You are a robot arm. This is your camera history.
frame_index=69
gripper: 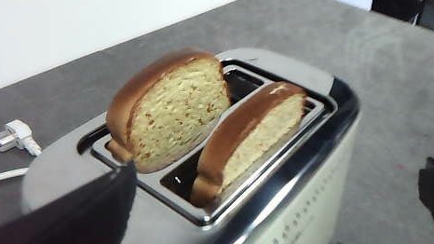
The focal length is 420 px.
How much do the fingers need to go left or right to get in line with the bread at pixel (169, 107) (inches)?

left 3.1 in

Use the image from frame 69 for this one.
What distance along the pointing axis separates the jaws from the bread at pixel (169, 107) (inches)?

6.4 in

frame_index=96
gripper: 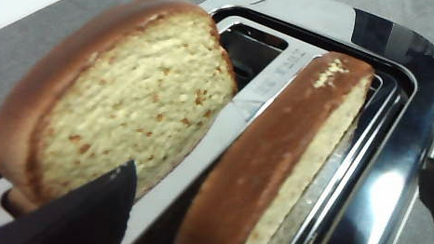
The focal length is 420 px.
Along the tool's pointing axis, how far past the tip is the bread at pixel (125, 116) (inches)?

1.4 in

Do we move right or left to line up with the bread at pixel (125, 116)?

left

